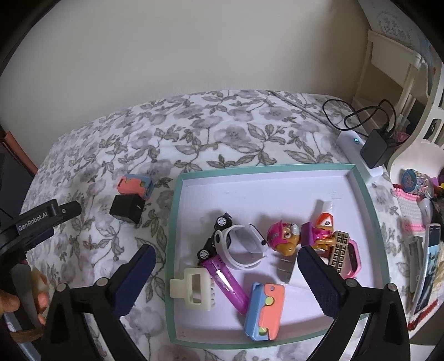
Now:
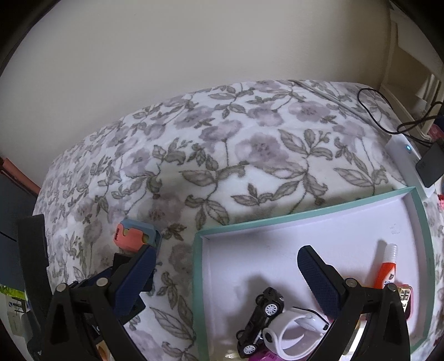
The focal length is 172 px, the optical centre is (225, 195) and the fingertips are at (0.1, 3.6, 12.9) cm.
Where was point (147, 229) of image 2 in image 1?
[145, 178]
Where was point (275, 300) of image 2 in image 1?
[225, 217]
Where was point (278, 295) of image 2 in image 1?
[228, 215]
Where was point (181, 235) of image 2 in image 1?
[168, 184]
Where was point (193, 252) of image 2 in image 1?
[175, 191]
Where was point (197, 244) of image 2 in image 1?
[179, 185]
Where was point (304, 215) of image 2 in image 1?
[252, 170]
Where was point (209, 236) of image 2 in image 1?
[187, 180]
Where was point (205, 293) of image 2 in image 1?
[178, 220]
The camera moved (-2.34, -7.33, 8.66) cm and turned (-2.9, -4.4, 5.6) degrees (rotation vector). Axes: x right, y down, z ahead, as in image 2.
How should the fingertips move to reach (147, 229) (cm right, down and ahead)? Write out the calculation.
Same point in image 1: (145, 178)
Lens distortion: too large to triangulate
Estimated depth ≈ 19.4 cm
Right of the camera ≈ -9.6 cm
Down from the camera ≈ 4.2 cm
Offset = (right, down, depth) - fingertips = (-9.6, 4.2, 19.4) - (0.1, 3.6, 12.9) = (-9.7, 0.6, 6.5) cm
Between the fingers? no
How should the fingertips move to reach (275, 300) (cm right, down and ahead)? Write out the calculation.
Same point in image 1: (225, 217)
Lens distortion: too large to triangulate
Estimated depth ≈ 11.8 cm
Right of the camera ≈ 4.2 cm
Down from the camera ≈ 8.6 cm
Offset = (right, down, depth) - fingertips = (4.2, 8.6, 11.8) - (0.1, 3.6, 12.9) = (4.1, 5.0, -1.1) cm
Between the fingers? no
